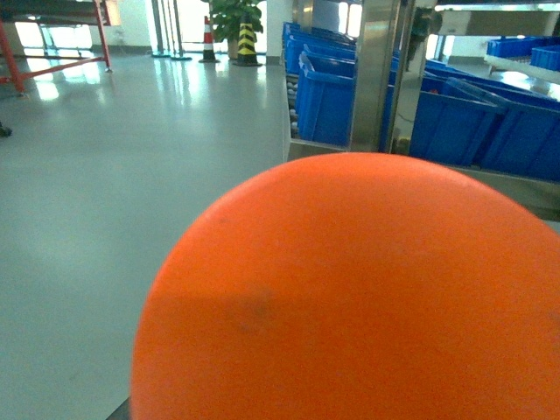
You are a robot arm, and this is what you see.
1. The point at (328, 367) and the point at (354, 140): how much farther off is the second one, in cm? A rough figure will do. Answer in a sentence.
The point at (354, 140) is farther from the camera than the point at (328, 367) by 71 centimeters.
2. Find the distance between the point at (298, 178) and the camera. Report lengths in cm. A rough figure will do. Answer in a sentence.
The estimated depth of the point at (298, 178) from the camera is 8 centimeters.
3. Which would the camera see as farther away: the point at (450, 124) or the point at (330, 63)? Answer in a sentence.
Out of the point at (450, 124) and the point at (330, 63), the one further from the camera is the point at (330, 63).
4. Distance from camera: which is greater, the point at (451, 376) or the point at (305, 123)? Answer in a sentence.
Of the point at (451, 376) and the point at (305, 123), the more distant from the viewpoint is the point at (305, 123).
